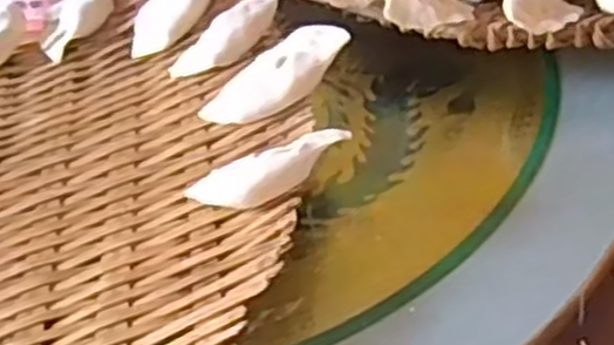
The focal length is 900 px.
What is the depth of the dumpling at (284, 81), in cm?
45.4
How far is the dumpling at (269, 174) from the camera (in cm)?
39.6
